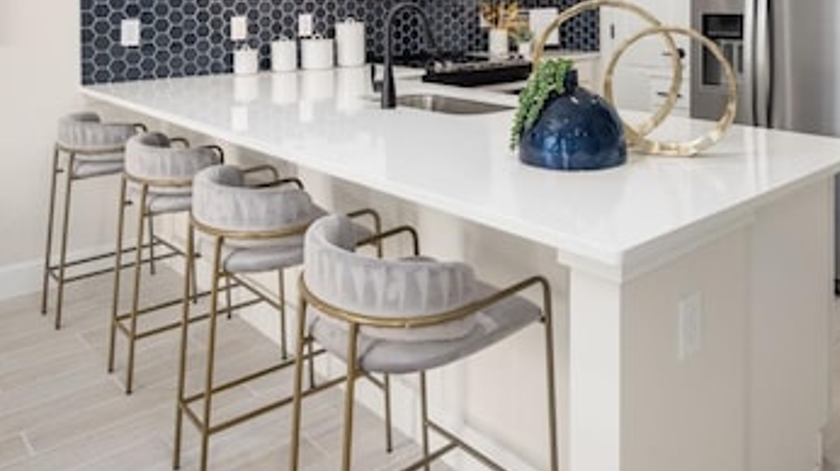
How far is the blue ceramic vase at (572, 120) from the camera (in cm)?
185.0
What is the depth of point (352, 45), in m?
4.209
